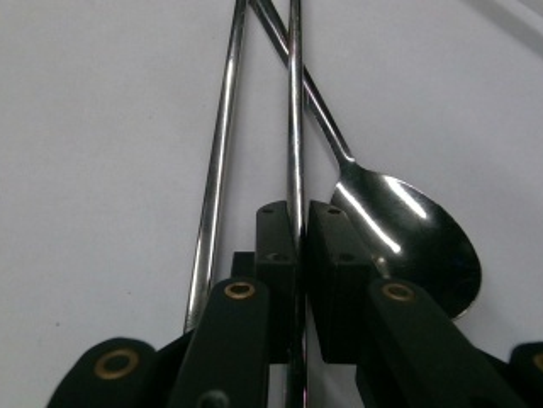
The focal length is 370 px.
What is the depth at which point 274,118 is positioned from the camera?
12.3 centimetres

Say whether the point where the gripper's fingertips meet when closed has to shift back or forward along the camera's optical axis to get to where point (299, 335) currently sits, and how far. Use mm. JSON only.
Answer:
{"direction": "back", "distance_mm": 31}

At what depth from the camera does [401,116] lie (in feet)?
0.403

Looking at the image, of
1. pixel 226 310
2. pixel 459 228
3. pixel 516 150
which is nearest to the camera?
pixel 226 310

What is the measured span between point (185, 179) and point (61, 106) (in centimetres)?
5.3

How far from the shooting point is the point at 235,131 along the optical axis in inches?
4.76

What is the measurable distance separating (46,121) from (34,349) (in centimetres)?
7.3

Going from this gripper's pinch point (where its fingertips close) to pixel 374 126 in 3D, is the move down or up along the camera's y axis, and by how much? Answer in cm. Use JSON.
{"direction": "up", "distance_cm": 3.2}

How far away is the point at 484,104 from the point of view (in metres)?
0.125

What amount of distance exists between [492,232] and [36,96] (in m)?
0.156

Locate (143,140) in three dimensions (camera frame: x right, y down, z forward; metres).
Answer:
(-0.042, -0.021, 0.120)

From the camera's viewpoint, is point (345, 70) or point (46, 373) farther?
point (345, 70)

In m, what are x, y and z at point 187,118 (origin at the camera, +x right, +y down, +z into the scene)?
(-0.028, -0.029, 0.123)

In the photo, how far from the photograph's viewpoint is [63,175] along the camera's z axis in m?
0.116

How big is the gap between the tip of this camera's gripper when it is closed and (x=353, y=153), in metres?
0.031

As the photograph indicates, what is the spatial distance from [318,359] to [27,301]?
0.083m

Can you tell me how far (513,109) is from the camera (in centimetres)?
12.5

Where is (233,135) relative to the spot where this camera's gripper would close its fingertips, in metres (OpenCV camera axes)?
(-0.018, -0.029, 0.008)

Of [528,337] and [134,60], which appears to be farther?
[134,60]

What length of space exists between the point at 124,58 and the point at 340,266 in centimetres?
11.1

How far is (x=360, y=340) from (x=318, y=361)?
0.016m

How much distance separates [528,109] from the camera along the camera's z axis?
12.6 cm

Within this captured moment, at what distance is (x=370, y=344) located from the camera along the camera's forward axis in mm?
66

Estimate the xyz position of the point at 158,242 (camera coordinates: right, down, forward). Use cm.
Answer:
(-3.4, 1.1, 10.8)

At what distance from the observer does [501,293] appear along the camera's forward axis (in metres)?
0.105

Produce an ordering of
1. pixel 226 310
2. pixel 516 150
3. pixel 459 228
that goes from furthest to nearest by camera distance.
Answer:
pixel 516 150, pixel 459 228, pixel 226 310

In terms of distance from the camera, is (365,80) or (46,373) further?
(365,80)
